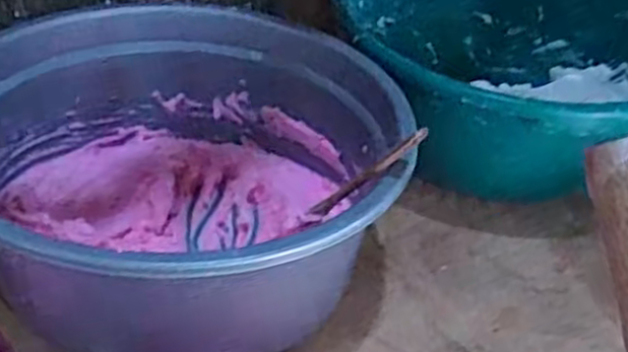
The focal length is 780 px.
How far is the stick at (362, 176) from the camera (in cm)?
64.5
